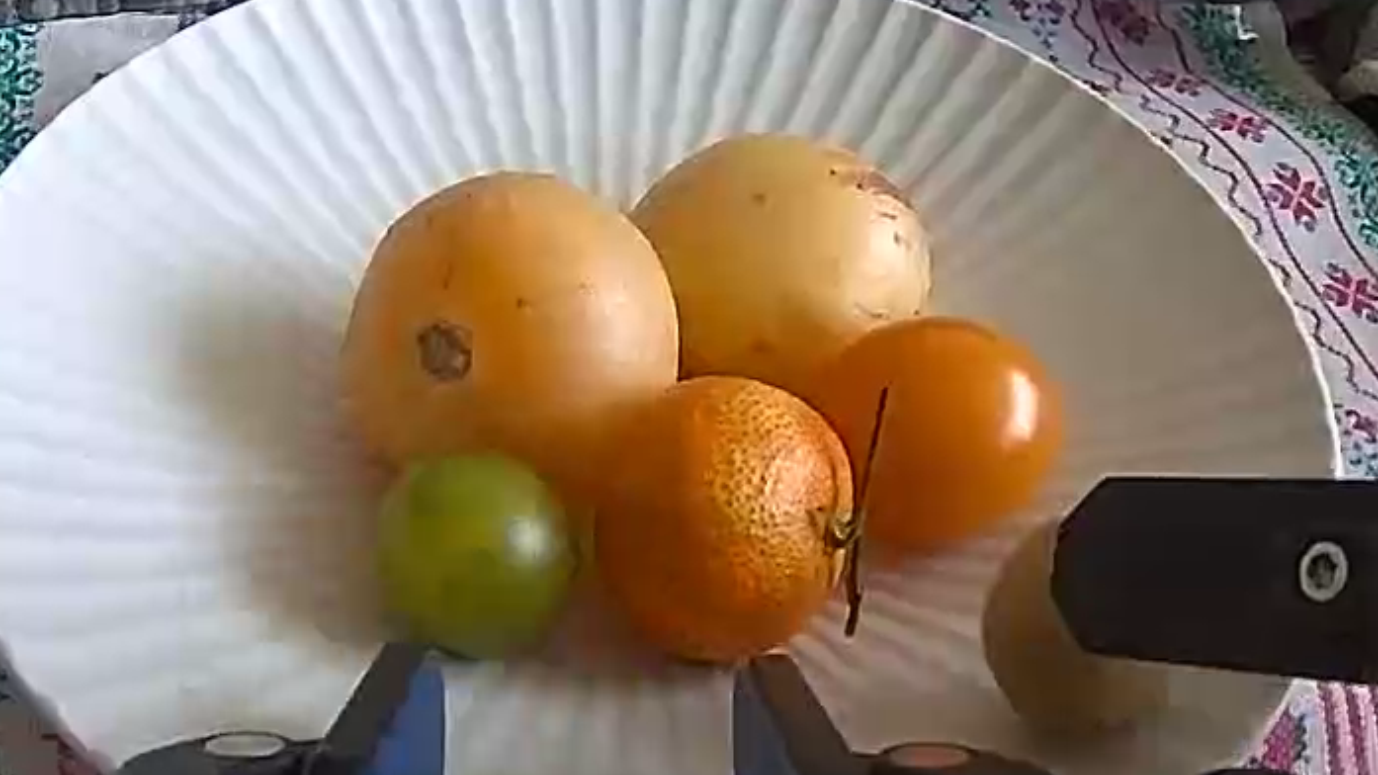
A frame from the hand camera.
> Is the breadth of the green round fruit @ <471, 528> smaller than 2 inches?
Yep.
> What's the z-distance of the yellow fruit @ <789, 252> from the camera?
8.8 inches.
